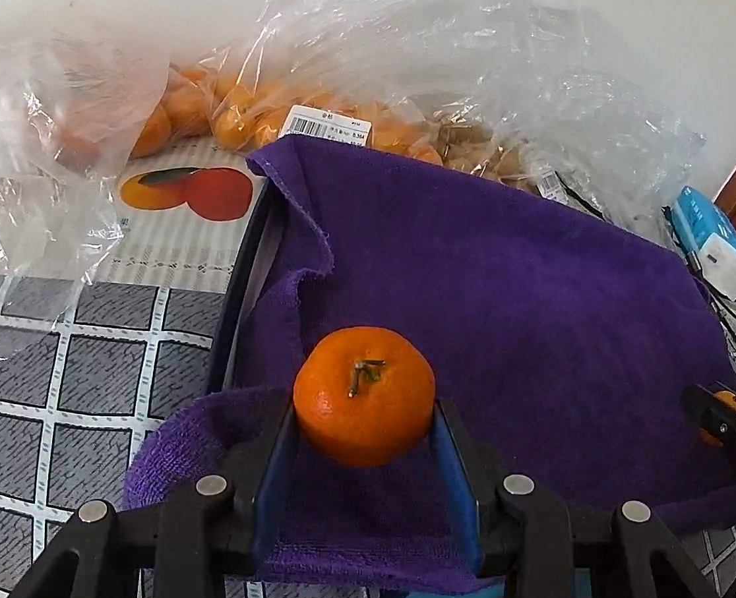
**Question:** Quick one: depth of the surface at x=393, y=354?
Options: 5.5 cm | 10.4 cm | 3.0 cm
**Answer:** 10.4 cm

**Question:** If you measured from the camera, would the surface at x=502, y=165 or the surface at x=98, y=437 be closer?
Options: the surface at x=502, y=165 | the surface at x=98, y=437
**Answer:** the surface at x=98, y=437

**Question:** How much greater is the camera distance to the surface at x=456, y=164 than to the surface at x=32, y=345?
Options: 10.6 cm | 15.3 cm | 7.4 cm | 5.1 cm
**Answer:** 15.3 cm

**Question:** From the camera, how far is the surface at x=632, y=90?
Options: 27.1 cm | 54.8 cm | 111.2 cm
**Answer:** 27.1 cm

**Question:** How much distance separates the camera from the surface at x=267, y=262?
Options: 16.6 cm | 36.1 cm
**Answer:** 16.6 cm

